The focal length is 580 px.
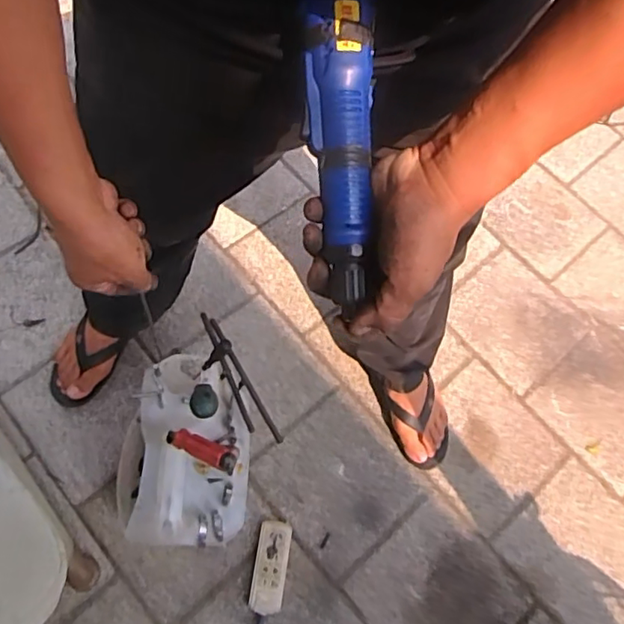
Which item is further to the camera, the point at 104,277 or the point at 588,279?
the point at 588,279

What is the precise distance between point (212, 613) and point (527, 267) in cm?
90.7

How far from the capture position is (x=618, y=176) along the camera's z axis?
4.486 ft

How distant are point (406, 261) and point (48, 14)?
0.288 m

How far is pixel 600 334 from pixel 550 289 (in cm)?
13.5

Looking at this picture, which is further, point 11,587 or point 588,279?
point 588,279

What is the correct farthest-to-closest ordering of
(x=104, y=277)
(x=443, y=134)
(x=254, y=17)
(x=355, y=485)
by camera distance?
(x=355, y=485), (x=104, y=277), (x=254, y=17), (x=443, y=134)

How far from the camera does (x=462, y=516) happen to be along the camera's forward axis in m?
1.039

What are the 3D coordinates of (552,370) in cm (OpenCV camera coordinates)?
(48.6, 11.8, 117.8)

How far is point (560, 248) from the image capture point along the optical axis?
129.2cm

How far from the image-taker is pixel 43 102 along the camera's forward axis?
1.303ft

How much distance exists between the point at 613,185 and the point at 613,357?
1.423 feet

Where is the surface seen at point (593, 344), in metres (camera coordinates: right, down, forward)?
(0.586, 0.067, 1.211)

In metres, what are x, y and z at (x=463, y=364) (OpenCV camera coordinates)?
(0.300, 0.104, 1.152)

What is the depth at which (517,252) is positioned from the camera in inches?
49.29

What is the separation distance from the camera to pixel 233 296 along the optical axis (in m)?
1.159

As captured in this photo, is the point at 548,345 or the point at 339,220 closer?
the point at 339,220

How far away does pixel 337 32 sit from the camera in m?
0.412

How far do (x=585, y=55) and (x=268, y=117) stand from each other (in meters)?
0.323

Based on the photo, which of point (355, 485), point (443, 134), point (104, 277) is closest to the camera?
point (443, 134)

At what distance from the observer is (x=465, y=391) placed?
113.3cm

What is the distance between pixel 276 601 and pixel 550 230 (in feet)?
3.088

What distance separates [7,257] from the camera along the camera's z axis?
1118mm
